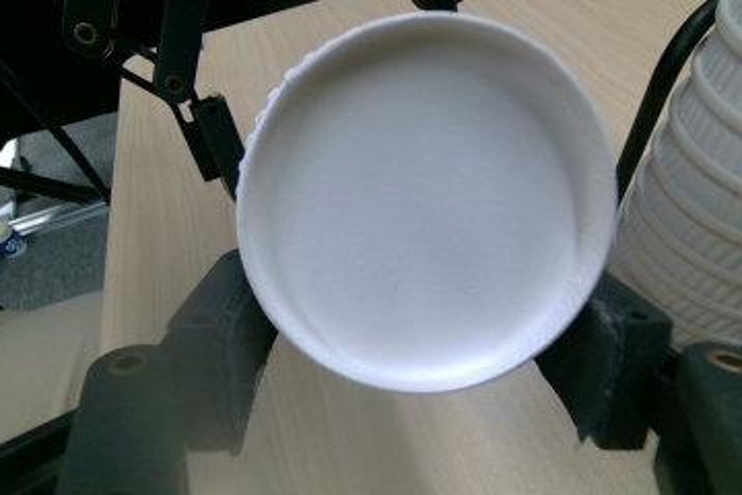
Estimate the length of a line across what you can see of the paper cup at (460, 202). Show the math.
True size ~ 6.0 cm
Opposite edges: (238, 202), (613, 202)
Size in pixels = 613 - 238 = 375 px
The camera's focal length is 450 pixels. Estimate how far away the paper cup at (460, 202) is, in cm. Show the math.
Distance = focal length * true size / size in pixels = 450 * 6.0 / 375 = 7.2 cm
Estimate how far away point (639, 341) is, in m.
0.069
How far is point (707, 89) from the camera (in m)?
0.121
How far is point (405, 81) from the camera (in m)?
0.073
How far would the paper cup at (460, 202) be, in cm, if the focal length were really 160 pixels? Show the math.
Distance = focal length * true size / size in pixels = 160 * 6.0 / 375 = 2.6 cm
